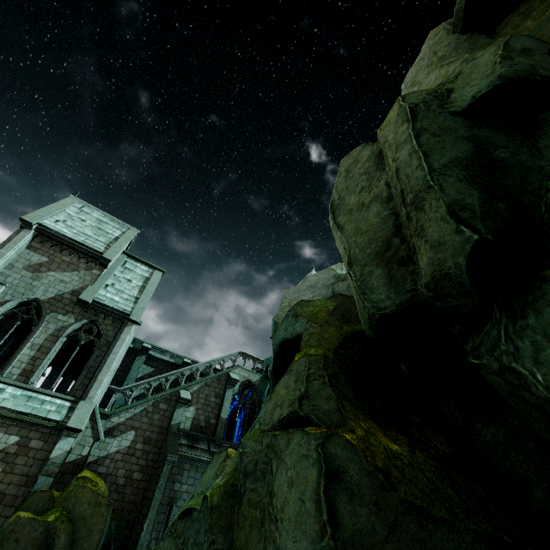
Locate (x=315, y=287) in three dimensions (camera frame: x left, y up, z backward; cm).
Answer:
(-200, -61, -1346)

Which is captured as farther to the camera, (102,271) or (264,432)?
(102,271)

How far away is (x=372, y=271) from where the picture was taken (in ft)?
15.9

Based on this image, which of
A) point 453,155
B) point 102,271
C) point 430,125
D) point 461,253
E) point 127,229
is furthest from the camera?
point 127,229

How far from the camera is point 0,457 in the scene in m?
11.9

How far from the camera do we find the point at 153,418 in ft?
55.8

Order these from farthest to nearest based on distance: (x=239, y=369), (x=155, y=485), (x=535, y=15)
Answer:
(x=239, y=369) > (x=155, y=485) > (x=535, y=15)

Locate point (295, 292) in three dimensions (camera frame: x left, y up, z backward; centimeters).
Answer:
(-102, -89, -1390)

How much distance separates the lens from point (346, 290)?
11.4 m

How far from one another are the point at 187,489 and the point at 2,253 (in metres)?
17.1

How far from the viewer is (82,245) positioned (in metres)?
18.5

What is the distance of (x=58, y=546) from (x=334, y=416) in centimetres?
1213

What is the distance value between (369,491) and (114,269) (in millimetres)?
21929

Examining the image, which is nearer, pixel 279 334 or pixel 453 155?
pixel 453 155

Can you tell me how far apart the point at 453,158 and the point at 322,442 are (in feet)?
14.7

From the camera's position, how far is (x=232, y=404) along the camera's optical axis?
25.6m

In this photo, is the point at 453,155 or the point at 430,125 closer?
the point at 453,155

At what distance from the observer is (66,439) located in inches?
515

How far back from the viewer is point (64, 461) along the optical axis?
499 inches

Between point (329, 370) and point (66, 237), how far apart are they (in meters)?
20.1

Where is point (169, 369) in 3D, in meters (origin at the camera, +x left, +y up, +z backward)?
(8.19, -7.32, -21.39)

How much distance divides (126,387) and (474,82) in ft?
66.2

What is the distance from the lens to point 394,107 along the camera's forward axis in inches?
230
